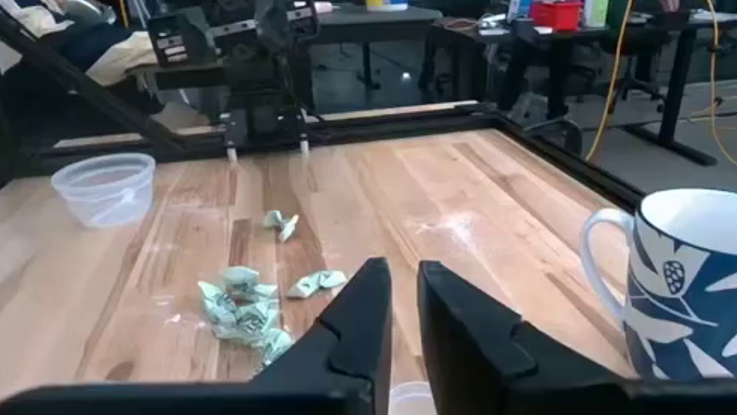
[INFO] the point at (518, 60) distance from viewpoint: 269.5cm
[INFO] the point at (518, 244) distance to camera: 46.2cm
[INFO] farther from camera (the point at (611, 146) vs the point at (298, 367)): The point at (611, 146)
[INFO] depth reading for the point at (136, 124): 70.5cm
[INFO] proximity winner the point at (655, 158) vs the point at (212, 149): The point at (212, 149)
